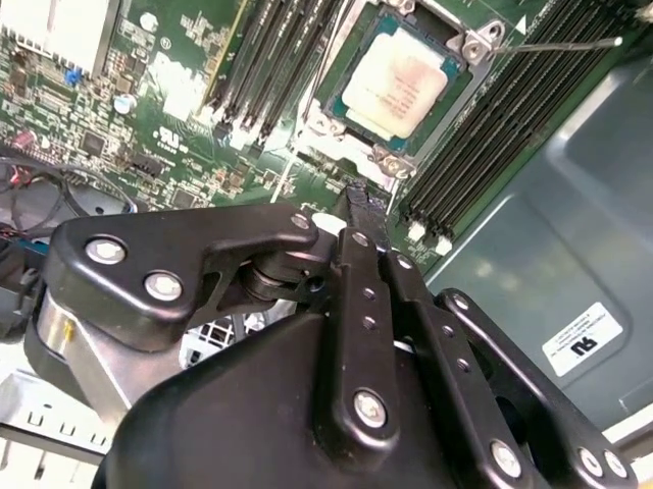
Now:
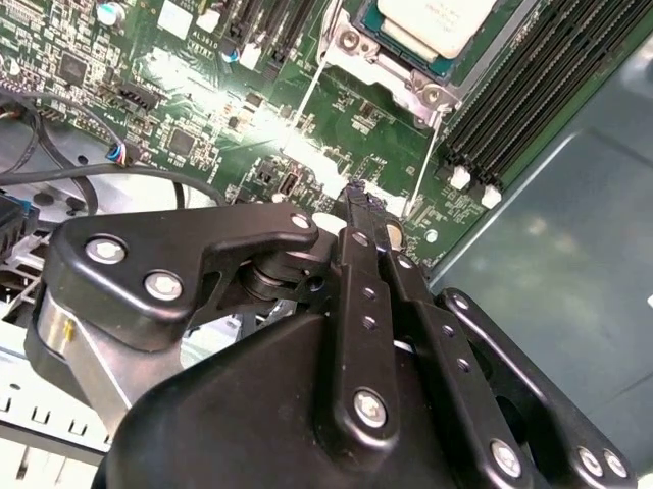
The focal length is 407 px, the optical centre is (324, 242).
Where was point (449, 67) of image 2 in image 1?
[403, 144]
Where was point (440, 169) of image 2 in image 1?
[399, 224]
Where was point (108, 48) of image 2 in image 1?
[122, 128]
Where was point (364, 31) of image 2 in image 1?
[333, 116]
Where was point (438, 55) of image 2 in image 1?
[393, 135]
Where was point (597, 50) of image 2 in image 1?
[526, 129]
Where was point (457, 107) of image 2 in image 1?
[413, 173]
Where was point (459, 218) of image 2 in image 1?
[421, 259]
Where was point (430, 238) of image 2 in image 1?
hidden
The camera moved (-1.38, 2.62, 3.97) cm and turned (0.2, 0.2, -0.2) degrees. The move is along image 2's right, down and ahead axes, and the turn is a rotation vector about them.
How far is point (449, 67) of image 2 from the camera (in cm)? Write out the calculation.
In image 1: (403, 144)
Lens distortion: small
Without the rotation = (403, 144) rotated by (-0.2, -0.2, 0.2) degrees = (402, 146)
Shift in y = 146 - 67 = 79 px
Pixels from centre = 146 - 242 = -96 px
Depth = (focal length * move down - pixels from centre * move ahead) / shift = (407 * 2.62 - (-96) * 3.97) / 79 = (1066.34 - (-381.12)) / 79 = 1447.46 / 79 = 18.3 cm
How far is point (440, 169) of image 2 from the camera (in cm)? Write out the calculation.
In image 1: (399, 224)
Lens distortion: small
Without the rotation = (399, 224) rotated by (-0.2, -0.2, 0.2) degrees = (398, 226)
Shift in y = 226 - 169 = 57 px
Pixels from centre = 226 - 242 = -16 px
Depth = (focal length * move down - pixels from centre * move ahead) / shift = (407 * 2.62 - (-16) * 3.97) / 57 = (1066.34 - (-63.52)) / 57 = 1129.86 / 57 = 19.8 cm
